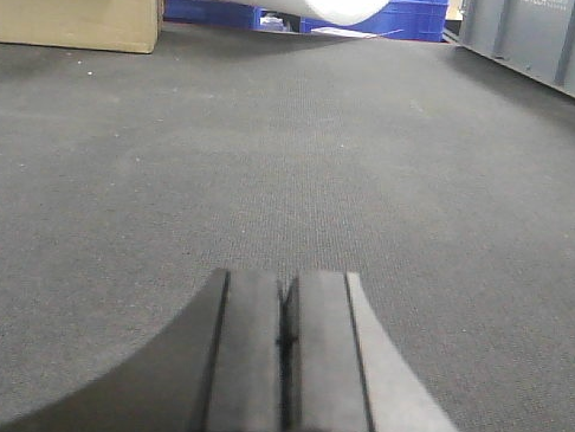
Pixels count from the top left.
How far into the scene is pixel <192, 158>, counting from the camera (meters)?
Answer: 0.562
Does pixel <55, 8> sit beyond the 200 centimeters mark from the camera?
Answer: Nope.
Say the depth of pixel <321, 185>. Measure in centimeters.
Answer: 52.9
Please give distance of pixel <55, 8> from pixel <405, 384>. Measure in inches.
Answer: 39.1
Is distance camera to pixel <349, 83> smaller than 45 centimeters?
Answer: Nope.
